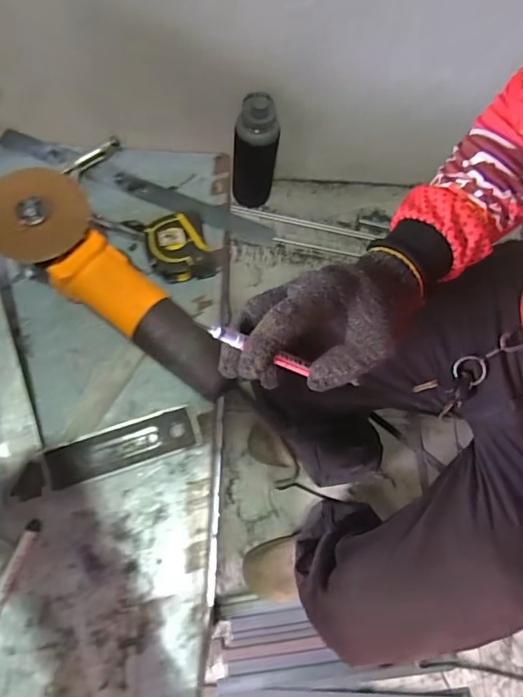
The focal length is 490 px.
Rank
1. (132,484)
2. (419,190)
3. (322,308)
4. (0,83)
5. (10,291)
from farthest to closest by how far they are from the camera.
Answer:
(0,83)
(10,291)
(132,484)
(419,190)
(322,308)

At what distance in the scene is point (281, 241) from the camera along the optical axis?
1.189 metres

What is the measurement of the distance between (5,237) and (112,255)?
9.6 cm

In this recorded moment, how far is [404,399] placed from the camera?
1.932ft

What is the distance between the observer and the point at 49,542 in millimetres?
456

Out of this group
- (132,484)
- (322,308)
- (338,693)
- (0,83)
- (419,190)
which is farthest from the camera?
(0,83)

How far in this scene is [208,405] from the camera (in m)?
0.506

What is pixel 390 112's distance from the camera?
3.486ft

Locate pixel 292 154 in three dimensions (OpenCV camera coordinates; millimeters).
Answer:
(74, -462, 1175)

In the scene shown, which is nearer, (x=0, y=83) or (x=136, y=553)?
(x=136, y=553)

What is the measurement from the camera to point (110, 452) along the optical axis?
1.558 feet

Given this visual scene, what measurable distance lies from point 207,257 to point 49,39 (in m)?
0.723

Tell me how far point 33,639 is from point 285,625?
0.608 meters

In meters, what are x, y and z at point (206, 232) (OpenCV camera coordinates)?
(-0.065, -0.136, 0.577)

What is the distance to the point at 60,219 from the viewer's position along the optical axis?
475mm

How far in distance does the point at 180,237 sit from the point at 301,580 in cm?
52.4

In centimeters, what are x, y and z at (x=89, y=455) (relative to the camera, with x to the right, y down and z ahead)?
(-16.5, 10.3, 47.2)

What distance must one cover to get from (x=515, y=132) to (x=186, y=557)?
18.68 inches

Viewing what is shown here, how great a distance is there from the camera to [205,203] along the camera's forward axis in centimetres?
58.5

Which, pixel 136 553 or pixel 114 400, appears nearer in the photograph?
pixel 136 553

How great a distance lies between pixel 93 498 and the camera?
0.473 meters

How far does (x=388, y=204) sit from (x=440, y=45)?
374 mm
